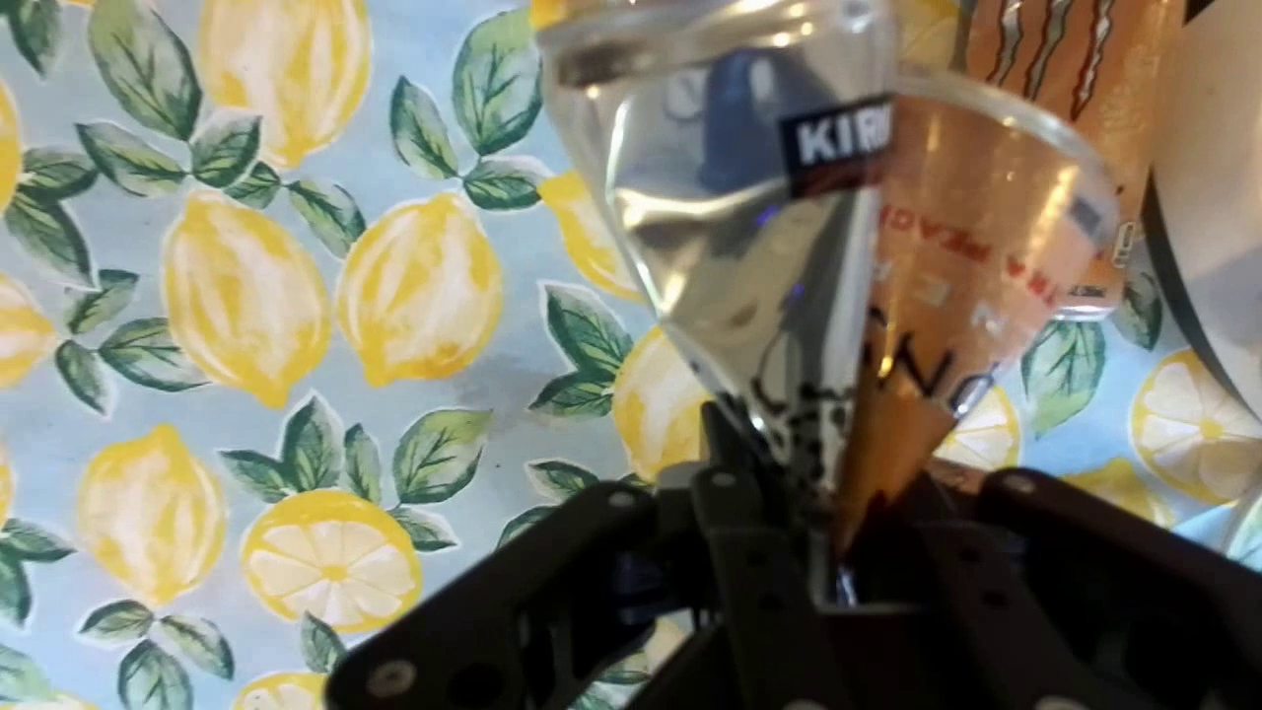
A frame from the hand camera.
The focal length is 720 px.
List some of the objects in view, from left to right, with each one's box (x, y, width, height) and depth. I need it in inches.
- orange energy drink can: [835, 68, 283, 483], 4.6 in
- orange energy drink can: [963, 0, 223, 320], 9.5 in
- white round object: [1145, 0, 117, 413], 10.7 in

